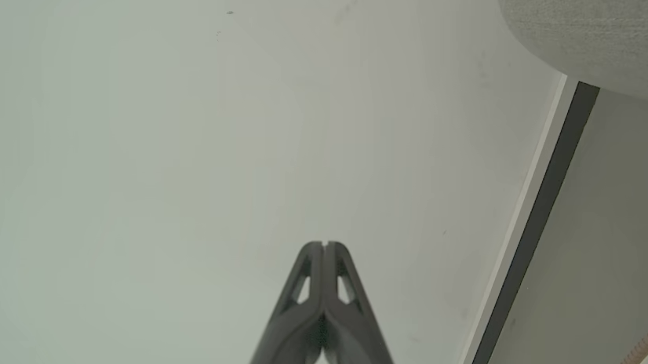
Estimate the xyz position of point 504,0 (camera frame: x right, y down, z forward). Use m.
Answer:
(0.158, -0.159, 0.352)

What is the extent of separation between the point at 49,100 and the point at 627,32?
0.70m

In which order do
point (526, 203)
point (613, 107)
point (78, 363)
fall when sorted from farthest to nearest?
point (78, 363), point (526, 203), point (613, 107)

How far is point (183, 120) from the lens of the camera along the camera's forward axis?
623 millimetres

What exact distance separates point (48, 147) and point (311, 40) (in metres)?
0.45

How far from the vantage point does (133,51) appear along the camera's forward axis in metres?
0.58

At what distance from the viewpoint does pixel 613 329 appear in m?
0.55

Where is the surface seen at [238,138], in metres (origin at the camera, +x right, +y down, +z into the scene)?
(-0.138, -0.070, 0.641)

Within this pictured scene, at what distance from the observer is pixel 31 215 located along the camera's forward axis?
66.3cm

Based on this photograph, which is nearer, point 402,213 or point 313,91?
point 313,91

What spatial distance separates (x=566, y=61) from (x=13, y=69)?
699 millimetres

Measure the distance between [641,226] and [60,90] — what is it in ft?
2.88

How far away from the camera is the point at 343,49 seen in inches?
23.65

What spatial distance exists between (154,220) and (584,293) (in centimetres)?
75.5

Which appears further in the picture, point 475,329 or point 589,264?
point 475,329

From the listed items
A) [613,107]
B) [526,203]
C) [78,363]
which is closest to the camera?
[613,107]

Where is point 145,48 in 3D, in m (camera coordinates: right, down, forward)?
(-0.257, -0.192, 0.580)

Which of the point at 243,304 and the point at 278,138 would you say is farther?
the point at 243,304

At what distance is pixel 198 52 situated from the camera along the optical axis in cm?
58.8

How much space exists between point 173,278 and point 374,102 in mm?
495

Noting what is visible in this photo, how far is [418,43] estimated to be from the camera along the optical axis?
60.4cm

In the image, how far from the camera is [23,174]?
2.081ft

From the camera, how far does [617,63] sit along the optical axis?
248 millimetres
